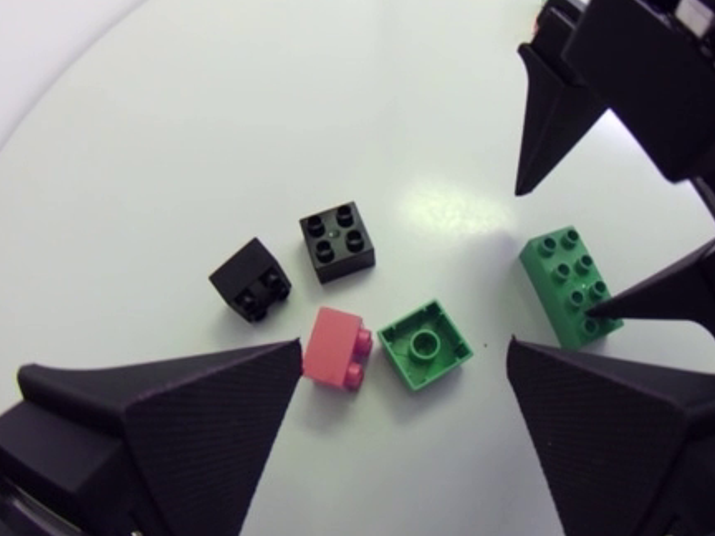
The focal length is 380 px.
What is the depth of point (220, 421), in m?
0.067
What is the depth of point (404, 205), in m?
0.219
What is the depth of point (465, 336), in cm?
18.5
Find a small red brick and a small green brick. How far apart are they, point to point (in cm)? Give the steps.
Small red brick: pixel (333, 346), depth ≈ 15.1 cm
Small green brick: pixel (422, 346), depth ≈ 16.9 cm
Gap across the image ≈ 3.8 cm
Depth gap = 16.9 − 15.1 = 1.8 cm
Distance = √(gap across the image² + depth gap²) = √(3.8² + 1.8²) = 4.2 cm
